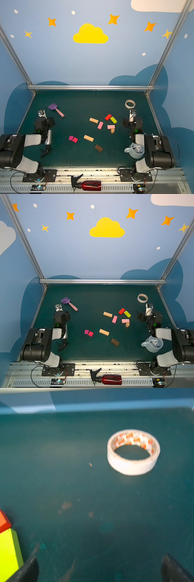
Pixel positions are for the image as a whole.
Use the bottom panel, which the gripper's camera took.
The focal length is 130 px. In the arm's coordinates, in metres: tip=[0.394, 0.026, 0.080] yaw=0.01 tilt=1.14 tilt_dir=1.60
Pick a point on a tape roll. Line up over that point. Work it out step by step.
Tape roll: pixel (133, 451)
Going straight down, the gripper lands at: (97, 576)
Gap right in the image: about 0.075 m
Gap up in the image: about 0.193 m
Image right, in the arm's axes = (cos(yaw), sin(yaw)) = (cos(0.01), sin(0.01)) = (1.000, 0.010)
Image up, in the arm's axes = (-sin(yaw), cos(yaw)) = (-0.010, 1.000)
Move = gap right * image right + gap up * image up = 0.075 * (1.000, 0.010) + 0.193 * (-0.010, 1.000) = (0.073, 0.194) m
Goal = tip + move = (0.394, 0.026) + (0.073, 0.194) = (0.467, 0.220) m
Length of the move = sqrt(0.073^2 + 0.194^2) = 0.207 m
Lined up before the move (within 0.02 m)? 0.207 >= 0.02, so no
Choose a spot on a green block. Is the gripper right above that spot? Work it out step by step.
Green block: pixel (1, 554)
Going straight down, the gripper lands at: (97, 576)
Gap right in the image: about -0.110 m
Gap up in the image: about 0.020 m
Image right, in the arm's axes = (cos(yaw), sin(yaw)) = (cos(0.01), sin(0.01)) = (1.000, 0.010)
Image up, in the arm's axes = (-sin(yaw), cos(yaw)) = (-0.010, 1.000)
Move = gap right * image right + gap up * image up = -0.110 * (1.000, 0.010) + 0.020 * (-0.010, 1.000) = (-0.110, 0.019) m
Goal = tip + move = (0.394, 0.026) + (-0.110, 0.019) = (0.284, 0.045) m
Length of the move = sqrt((-0.110)^2 + 0.019^2) = 0.112 m
Lined up (within 0.02 m)? 0.112 >= 0.02, so no
